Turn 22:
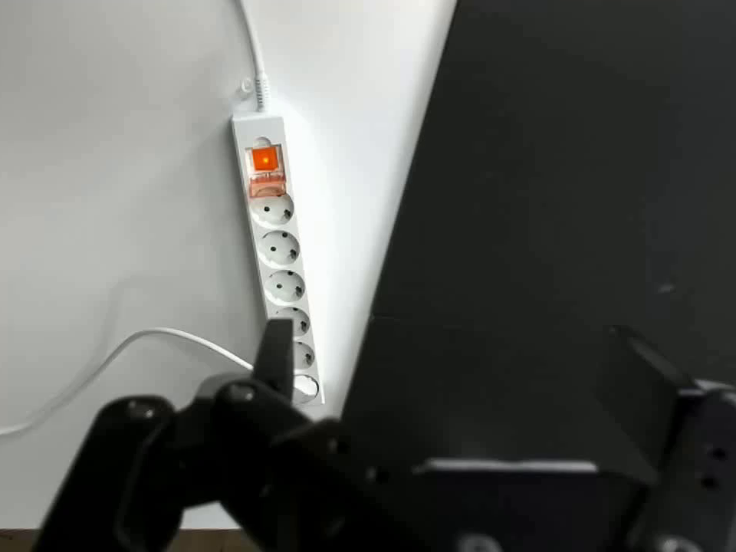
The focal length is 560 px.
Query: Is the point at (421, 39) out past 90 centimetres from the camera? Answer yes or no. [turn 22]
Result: No
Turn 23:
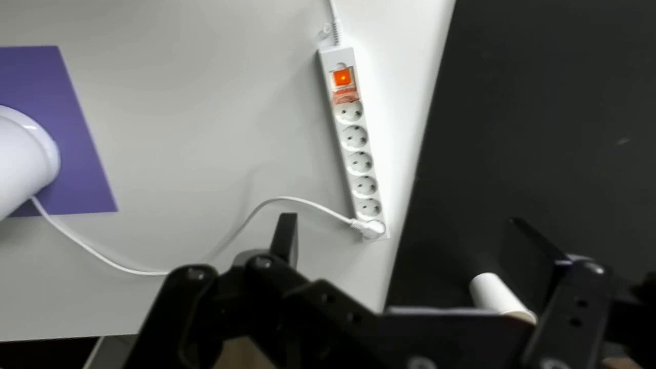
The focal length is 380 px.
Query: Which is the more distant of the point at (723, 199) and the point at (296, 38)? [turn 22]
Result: The point at (723, 199) is further away.
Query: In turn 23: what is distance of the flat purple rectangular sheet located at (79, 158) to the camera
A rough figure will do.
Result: Estimated at 58 centimetres.
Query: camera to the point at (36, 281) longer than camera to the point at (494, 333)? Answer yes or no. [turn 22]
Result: No
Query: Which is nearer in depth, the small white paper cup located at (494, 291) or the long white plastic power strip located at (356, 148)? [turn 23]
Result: The long white plastic power strip sits closer.
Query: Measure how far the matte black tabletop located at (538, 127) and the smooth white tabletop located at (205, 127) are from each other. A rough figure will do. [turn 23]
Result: Looks like 52 centimetres.
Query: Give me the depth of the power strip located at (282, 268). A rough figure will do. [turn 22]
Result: Around 57 centimetres.
